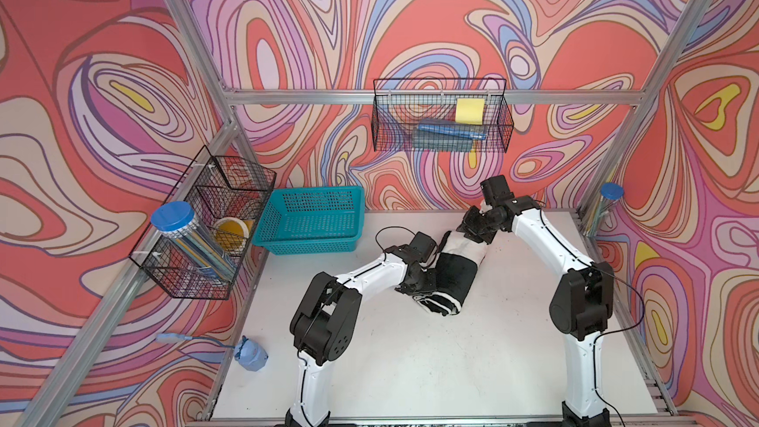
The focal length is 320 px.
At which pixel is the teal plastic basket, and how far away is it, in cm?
(329, 223), 119.4 cm
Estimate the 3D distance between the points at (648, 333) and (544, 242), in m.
0.59
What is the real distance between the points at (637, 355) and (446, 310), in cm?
55.0
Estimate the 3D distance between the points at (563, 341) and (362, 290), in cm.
40.1
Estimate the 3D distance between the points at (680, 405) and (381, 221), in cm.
103.5
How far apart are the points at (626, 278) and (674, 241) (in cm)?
22.9
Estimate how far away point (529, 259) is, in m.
1.10
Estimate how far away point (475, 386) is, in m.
0.83
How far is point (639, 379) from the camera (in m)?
0.85
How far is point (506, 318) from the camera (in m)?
0.97
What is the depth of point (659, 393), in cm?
84.0
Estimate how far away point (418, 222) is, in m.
1.24
